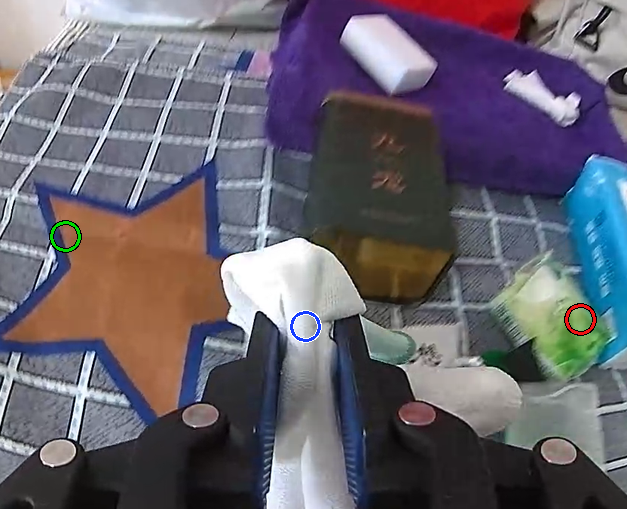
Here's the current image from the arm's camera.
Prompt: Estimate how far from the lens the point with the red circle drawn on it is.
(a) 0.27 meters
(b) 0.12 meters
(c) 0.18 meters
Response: a

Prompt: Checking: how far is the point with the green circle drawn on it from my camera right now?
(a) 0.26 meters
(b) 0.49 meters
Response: a

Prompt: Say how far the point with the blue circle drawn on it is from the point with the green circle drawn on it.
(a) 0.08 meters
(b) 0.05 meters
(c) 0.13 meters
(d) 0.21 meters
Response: d

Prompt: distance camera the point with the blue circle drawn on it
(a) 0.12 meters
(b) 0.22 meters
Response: a

